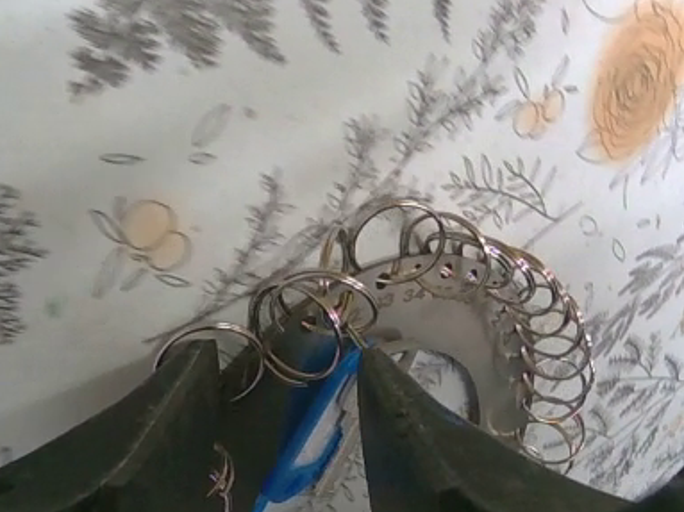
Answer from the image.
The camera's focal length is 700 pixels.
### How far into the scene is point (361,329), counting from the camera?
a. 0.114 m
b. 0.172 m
b

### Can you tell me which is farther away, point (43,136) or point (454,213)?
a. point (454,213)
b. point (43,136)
a

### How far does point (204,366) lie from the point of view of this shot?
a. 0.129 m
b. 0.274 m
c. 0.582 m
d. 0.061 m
a

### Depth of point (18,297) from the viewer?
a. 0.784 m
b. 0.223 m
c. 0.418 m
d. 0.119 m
d

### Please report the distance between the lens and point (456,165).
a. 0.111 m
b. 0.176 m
b

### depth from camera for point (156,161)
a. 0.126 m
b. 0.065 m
a

